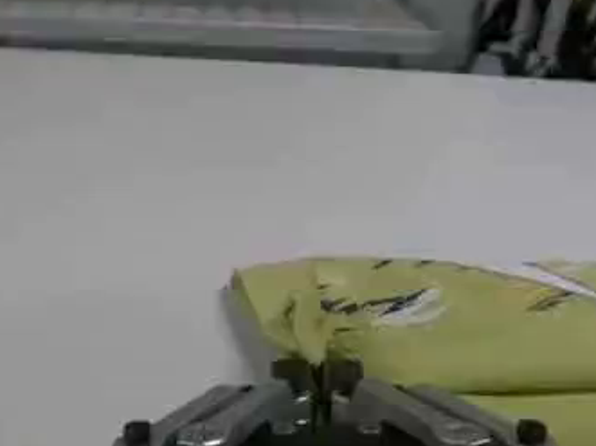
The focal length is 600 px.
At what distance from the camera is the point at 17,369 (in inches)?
11.46

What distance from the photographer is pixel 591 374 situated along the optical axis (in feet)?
0.89

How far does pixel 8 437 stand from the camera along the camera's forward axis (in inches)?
10.09

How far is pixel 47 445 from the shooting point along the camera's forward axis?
0.26m

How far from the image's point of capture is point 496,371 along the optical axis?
26.6 centimetres

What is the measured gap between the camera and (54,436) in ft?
0.85

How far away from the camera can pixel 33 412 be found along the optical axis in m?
0.27

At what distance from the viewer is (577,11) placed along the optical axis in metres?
1.18
